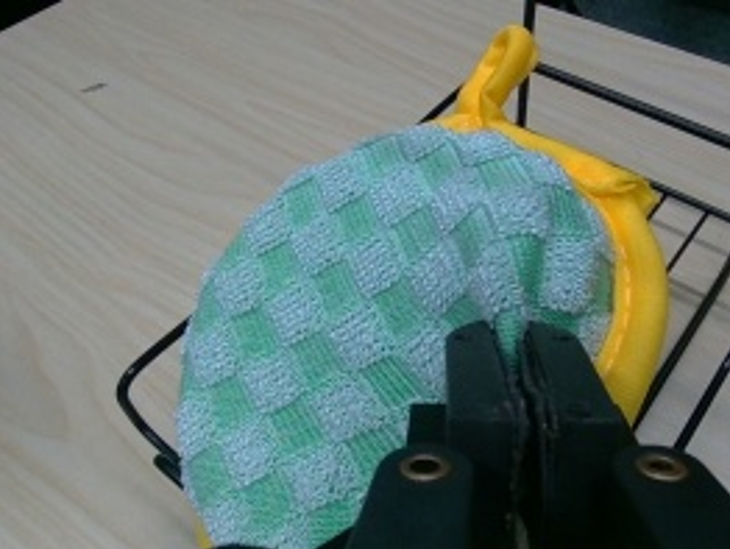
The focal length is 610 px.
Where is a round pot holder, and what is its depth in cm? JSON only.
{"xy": [463, 224], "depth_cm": 12.2}
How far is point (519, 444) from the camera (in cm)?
8.2
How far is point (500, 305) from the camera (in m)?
0.112
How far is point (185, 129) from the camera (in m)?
0.334
